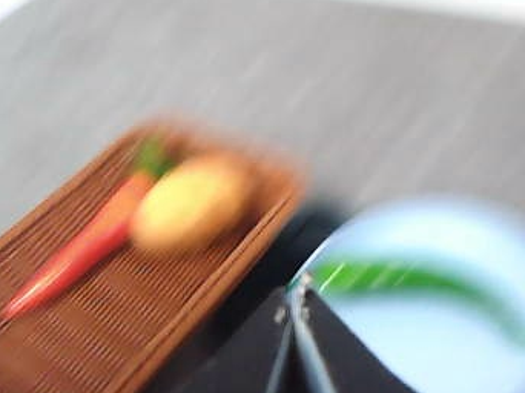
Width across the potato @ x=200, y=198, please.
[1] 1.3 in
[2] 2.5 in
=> 2
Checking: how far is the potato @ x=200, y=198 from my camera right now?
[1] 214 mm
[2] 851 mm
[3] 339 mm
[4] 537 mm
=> 4
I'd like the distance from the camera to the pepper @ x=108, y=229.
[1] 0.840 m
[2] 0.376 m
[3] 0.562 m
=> 3
